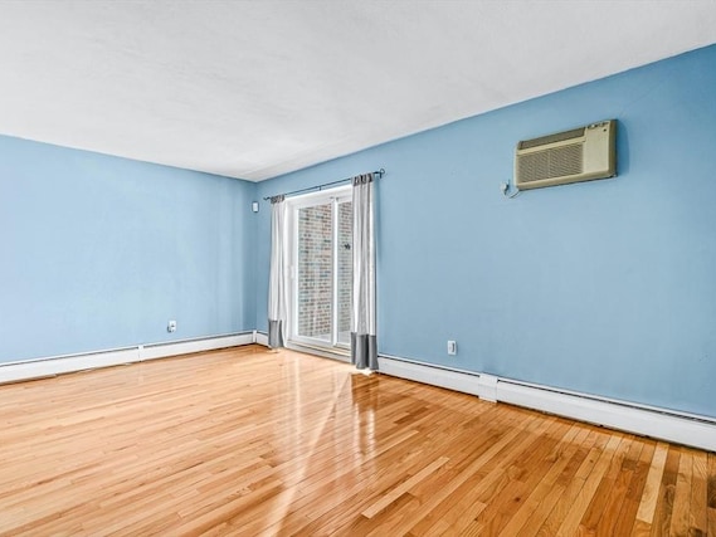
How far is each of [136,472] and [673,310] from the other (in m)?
3.41

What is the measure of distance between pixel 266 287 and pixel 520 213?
3.84m

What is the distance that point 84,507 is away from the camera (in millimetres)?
1761

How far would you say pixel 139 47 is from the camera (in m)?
2.28

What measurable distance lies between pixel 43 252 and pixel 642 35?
546cm

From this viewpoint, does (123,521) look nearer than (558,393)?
Yes

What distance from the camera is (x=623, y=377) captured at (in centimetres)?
259

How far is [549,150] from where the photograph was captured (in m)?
2.86

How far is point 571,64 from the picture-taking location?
252cm

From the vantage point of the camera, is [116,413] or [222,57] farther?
[116,413]

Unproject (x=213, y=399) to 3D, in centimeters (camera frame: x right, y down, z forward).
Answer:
(-127, 115, 327)

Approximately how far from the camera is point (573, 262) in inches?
111

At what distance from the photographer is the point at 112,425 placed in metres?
2.72

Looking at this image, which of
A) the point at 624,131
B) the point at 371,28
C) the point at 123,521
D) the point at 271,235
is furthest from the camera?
the point at 271,235

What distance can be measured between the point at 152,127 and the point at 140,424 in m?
2.67

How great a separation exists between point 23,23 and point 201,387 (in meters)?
2.96

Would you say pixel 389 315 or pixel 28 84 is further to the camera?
pixel 389 315

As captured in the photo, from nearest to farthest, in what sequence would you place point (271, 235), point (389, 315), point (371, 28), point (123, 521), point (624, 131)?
point (123, 521)
point (371, 28)
point (624, 131)
point (389, 315)
point (271, 235)

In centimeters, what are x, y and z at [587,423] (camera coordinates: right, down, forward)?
(166, 112, 269)

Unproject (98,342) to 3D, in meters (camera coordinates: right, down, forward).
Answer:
(-3.01, 0.86, 4.32)

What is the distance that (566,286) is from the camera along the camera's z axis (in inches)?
112

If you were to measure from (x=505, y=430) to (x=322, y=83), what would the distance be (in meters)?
2.82

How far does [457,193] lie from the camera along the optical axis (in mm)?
3495
